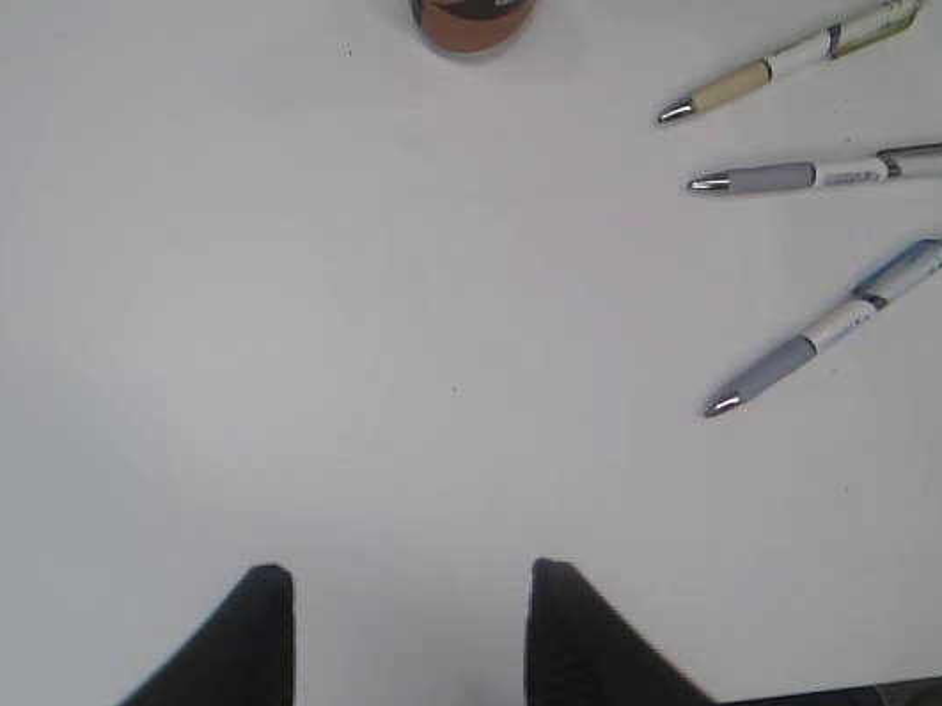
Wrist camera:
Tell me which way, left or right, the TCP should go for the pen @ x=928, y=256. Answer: right
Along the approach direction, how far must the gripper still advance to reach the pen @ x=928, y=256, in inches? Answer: about 11 inches
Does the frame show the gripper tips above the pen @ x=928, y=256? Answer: no
